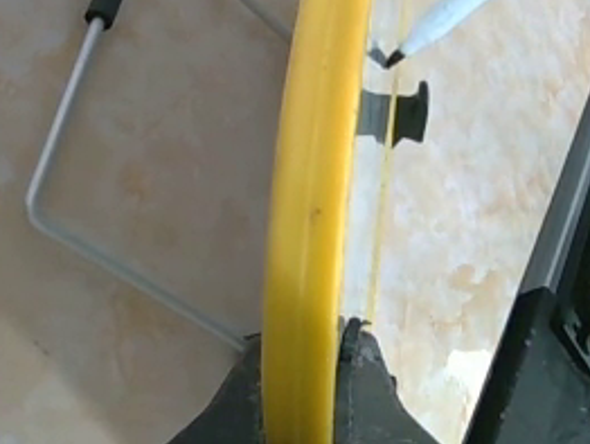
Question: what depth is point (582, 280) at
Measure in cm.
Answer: That's 54 cm.

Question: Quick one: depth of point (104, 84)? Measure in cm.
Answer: It's 31 cm away.

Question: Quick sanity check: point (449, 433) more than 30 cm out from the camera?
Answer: yes

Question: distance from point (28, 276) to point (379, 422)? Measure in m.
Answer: approx 0.19 m

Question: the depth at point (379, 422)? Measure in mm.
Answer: 105 mm or so.

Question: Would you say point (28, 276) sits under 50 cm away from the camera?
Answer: yes

